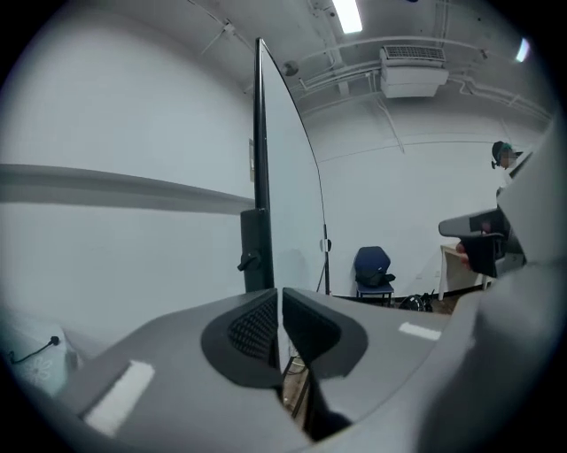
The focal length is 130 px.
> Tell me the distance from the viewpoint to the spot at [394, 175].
about 144.2 cm
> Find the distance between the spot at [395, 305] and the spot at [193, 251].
about 252.2 cm
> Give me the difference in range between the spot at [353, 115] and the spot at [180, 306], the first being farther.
about 89.1 cm
